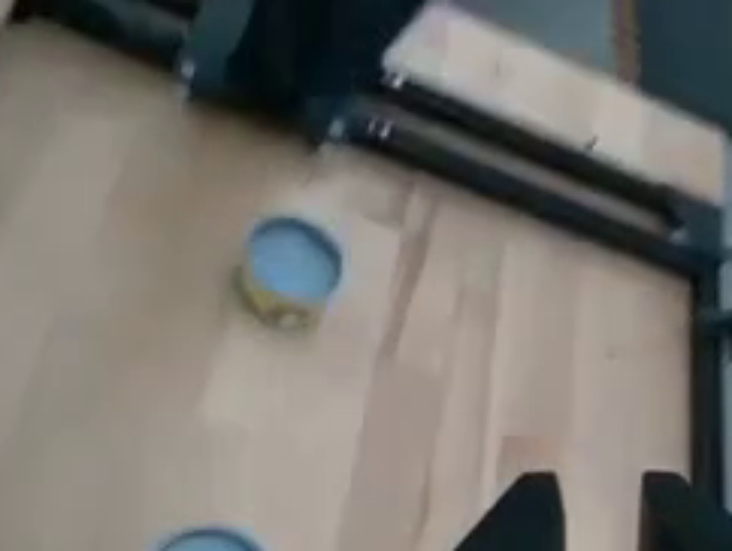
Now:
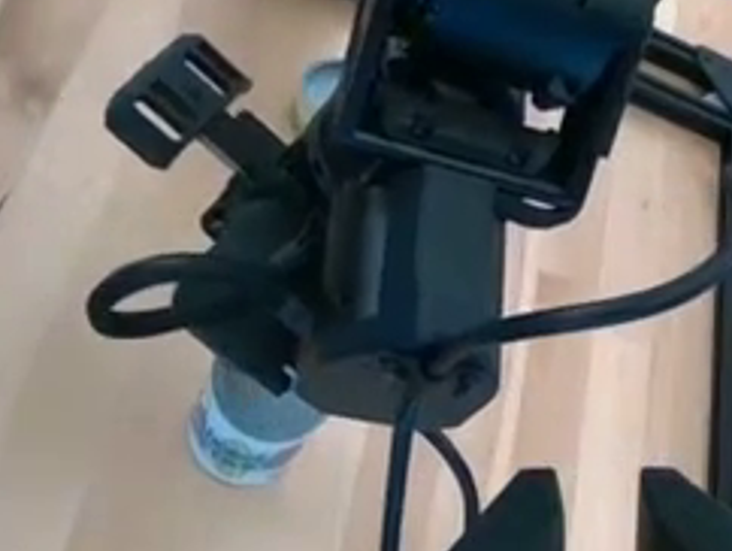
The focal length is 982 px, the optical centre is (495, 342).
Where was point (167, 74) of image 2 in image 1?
moved
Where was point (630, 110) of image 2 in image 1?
[596, 252]
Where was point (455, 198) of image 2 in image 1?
moved
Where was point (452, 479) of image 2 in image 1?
out of view
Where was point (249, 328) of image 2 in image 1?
moved
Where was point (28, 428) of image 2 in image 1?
out of view
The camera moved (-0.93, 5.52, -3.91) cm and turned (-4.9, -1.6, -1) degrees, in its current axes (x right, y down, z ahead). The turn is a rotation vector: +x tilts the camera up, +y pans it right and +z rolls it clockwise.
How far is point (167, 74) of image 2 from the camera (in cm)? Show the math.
Match in image 1: it moved, so can't triangulate
Estimated depth: about 38.3 cm
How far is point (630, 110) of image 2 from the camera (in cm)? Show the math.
Match in image 1: (596, 252)
Lens distortion: small
Without the rotation = (596, 252) rotated by (4.9, 1.6, 1) degrees = (627, 168)
Shift in y = 168 - 110 = 58 px
Pixels from centre = 168 - 342 = -174 px
Depth = (focal length * move down - pixels from centre * move ahead) / shift = (982 * 5.52 - (-174) * (-3.91)) / 58 = (5420.64 - 680.34) / 58 = 4740.3 / 58 = 81.7 cm
